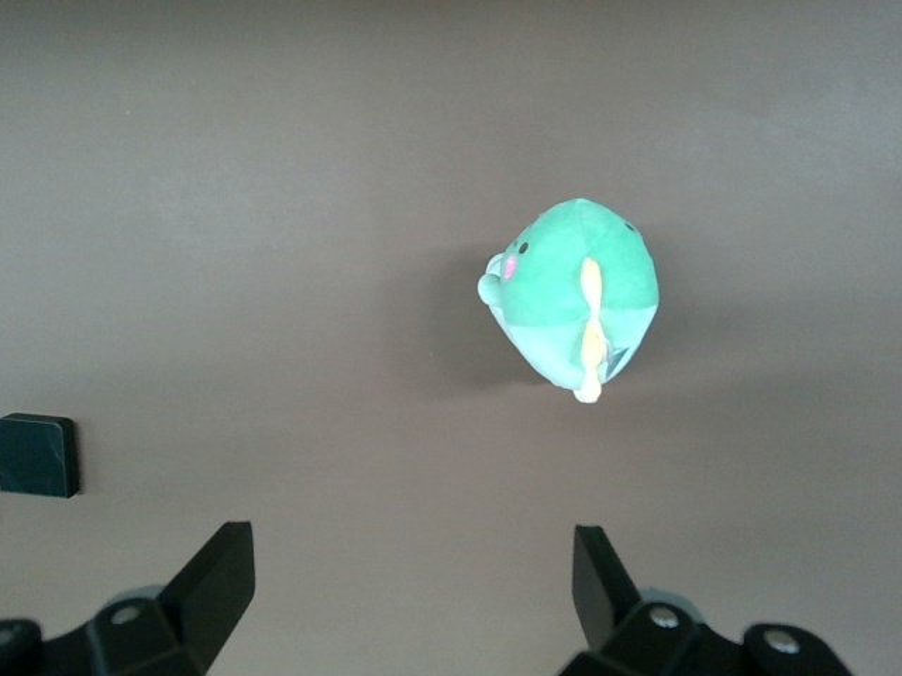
**If you want to line up with the green plush dinosaur, is it a left or a right move?
[a] right
[b] left**
a

**Up or down, in the image from the gripper's camera, to point the fingers at the green plush dinosaur?
[a] down
[b] up**
b

**What is the forward (approach-axis) distance from the jaw tips to the green plush dinosaur?
[a] 0.566 m
[b] 0.177 m
[c] 0.316 m
[d] 0.099 m**
b

